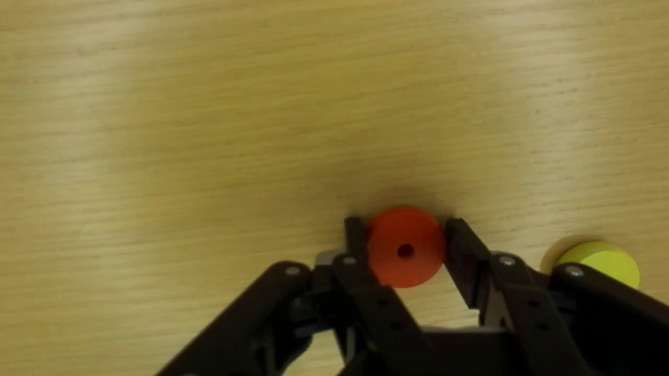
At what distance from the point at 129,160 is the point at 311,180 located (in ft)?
0.24

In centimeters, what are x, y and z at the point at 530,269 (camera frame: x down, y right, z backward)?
(2.7, 6.5, -12.9)

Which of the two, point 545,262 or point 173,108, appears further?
point 545,262

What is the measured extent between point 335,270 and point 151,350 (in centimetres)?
11.9

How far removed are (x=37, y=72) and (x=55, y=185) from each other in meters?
0.04

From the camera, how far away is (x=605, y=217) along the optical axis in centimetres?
17.4

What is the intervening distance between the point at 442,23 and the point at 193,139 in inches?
4.21

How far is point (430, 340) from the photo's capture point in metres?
0.09

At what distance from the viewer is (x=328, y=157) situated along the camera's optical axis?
15.9cm

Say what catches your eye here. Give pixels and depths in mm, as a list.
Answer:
- token [405, 234]: 154 mm

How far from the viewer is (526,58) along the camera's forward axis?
15.1 centimetres

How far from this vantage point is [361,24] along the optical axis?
0.472 feet

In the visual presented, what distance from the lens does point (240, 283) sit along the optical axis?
17.5cm

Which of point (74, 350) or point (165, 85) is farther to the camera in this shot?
point (74, 350)

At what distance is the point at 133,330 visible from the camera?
0.18 metres

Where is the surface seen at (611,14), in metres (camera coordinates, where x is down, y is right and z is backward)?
(-0.068, 0.106, -0.148)

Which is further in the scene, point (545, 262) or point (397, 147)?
point (545, 262)

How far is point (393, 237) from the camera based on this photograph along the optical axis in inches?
6.08
